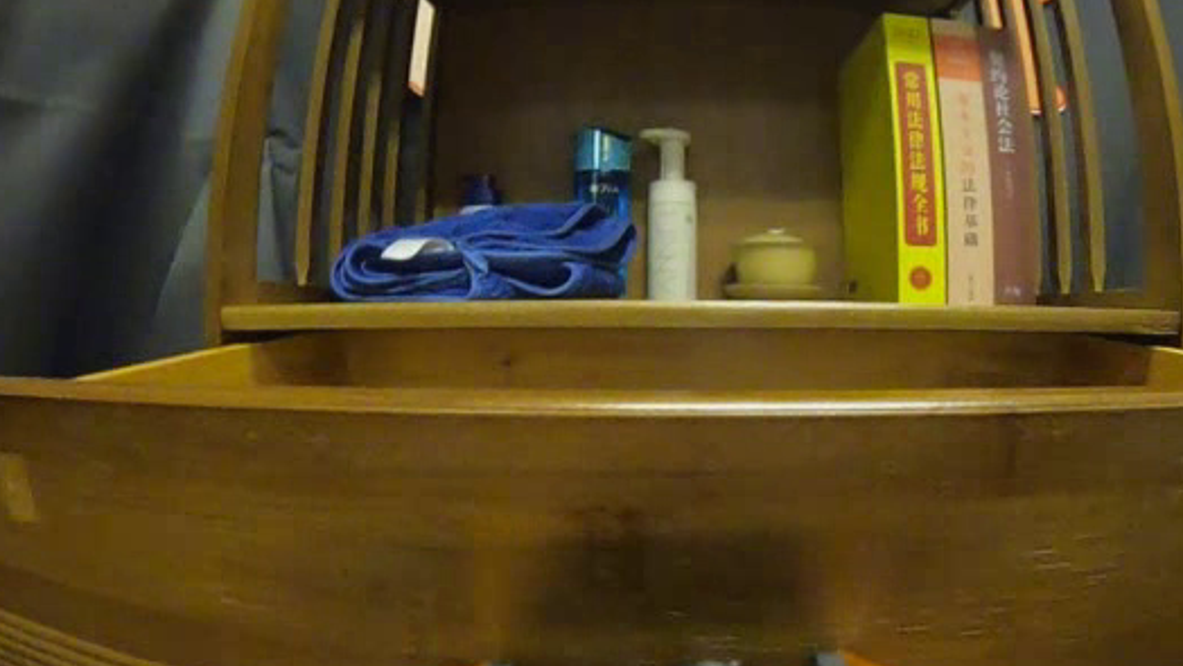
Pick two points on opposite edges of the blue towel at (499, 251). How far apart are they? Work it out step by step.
Actual size ≈ 18.4 cm
Endpoints: (341, 254), (630, 249)
Size in the image = sqrt((630 - 341)^2 + (254 - 249)^2) = 289 px
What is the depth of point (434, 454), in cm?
13.4
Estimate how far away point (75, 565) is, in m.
0.142
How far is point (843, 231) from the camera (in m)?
0.651
